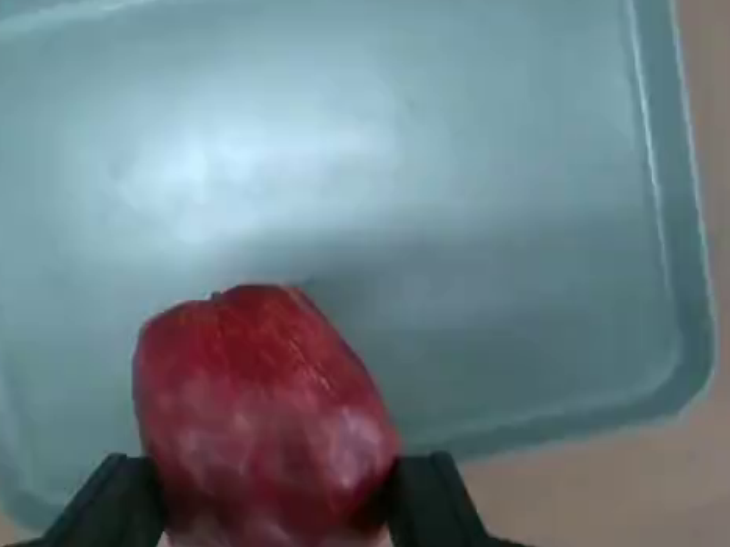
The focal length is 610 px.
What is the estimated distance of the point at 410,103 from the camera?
0.280 meters

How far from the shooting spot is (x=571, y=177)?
0.956 feet

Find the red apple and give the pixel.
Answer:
[266,441]

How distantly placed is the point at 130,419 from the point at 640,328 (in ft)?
0.824

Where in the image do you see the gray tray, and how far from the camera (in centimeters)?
(330, 135), 27.8 centimeters

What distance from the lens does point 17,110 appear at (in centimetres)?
26.2

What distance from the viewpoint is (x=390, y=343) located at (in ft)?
0.957

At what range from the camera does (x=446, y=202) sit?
0.941 ft

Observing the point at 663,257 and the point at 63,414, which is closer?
the point at 63,414

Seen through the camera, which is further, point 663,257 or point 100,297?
point 663,257

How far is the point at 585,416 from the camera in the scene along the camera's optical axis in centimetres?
30.6

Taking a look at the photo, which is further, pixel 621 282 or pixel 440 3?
pixel 621 282

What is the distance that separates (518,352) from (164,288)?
17.2 cm

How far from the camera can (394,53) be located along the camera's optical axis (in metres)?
0.277

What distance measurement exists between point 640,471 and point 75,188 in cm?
30.9

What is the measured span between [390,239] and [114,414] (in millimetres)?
156

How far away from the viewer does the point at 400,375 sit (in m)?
0.294

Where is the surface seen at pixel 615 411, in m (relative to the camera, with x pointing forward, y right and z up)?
(0.307, 0.123, -0.069)

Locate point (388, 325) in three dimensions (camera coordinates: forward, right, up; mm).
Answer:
(291, 11, -25)
